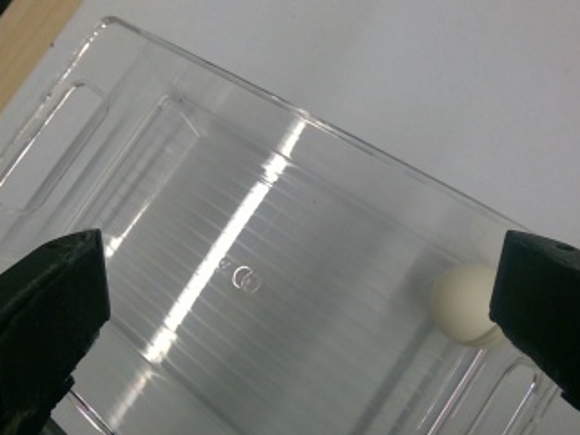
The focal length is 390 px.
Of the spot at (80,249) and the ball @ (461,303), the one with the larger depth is the ball @ (461,303).
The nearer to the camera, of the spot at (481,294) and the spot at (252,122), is the spot at (481,294).
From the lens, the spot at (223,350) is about 23.8 centimetres away.
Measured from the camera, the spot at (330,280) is 23.7 centimetres away.
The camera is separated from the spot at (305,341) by 23.1 centimetres.
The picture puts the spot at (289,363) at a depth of 23.0 centimetres.
